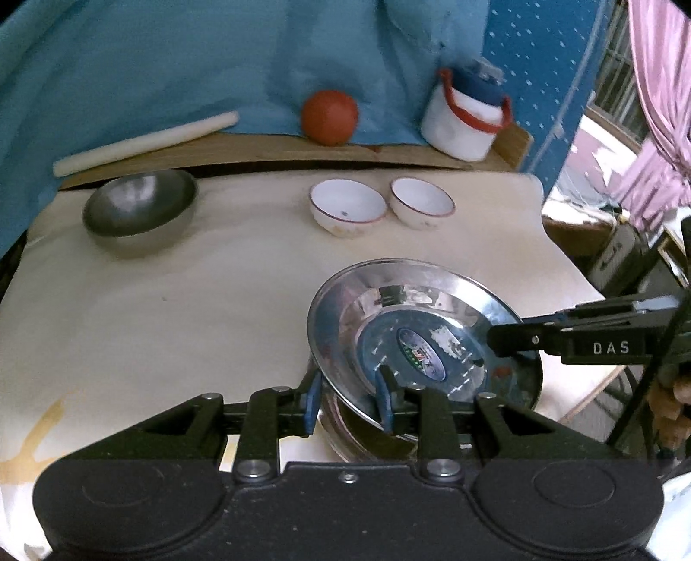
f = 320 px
Q: how far away is the white rod seen at 142,144 from the cream table seen at 173,324
Report lengths in cm. Format: JSON
A: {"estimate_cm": 20.4}
Q: Estimate, in the real 3D scene, the distance from the red ball seen at 330,116 to the spot at pixel 157,304. Report lengths in cm. Format: JSON
A: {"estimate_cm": 26.6}
Q: The shiny steel plate seen at 423,327 and the red handle seen at 466,119: which is further from the camera? Format: JSON
A: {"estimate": "red handle"}
Q: Find the real distance, not the image one, between the red handle seen at 466,119 and the wooden ledge seen at 259,149. Report lengths in cm. Format: JSON
A: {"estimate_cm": 26.3}
Q: The red ball seen at 330,116 — depth, in cm? Format: JSON
A: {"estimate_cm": 32.5}
Q: Find the real distance, not the image one, between the shiny steel plate seen at 423,327 and the steel bowl seen at 137,211. Report lengths in cm. Format: JSON
A: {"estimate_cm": 28.8}
Q: depth from camera for the spot at pixel 557,285
Report lengths in cm. Format: JSON
A: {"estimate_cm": 38.8}
